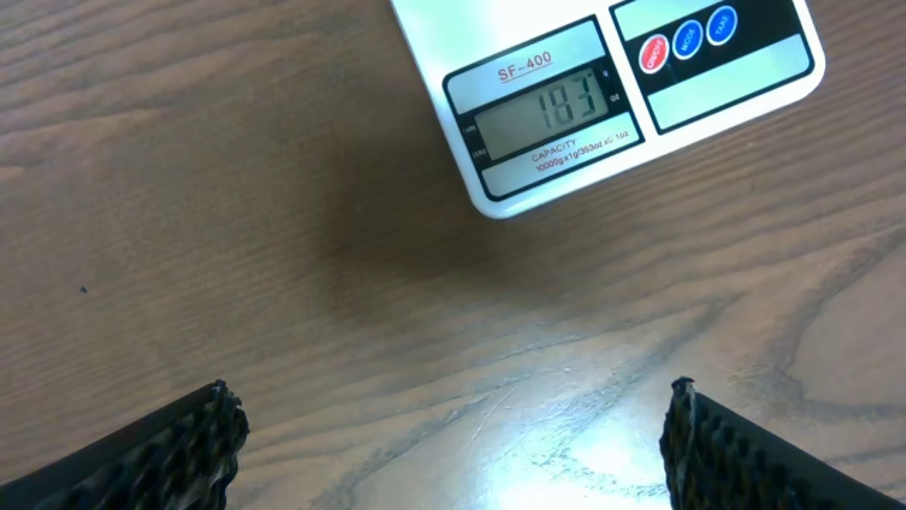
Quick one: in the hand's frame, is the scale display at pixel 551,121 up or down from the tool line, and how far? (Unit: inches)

1.5 inches up.

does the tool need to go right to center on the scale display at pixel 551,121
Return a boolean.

True

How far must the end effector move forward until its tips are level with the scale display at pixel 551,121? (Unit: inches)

4.7 inches.

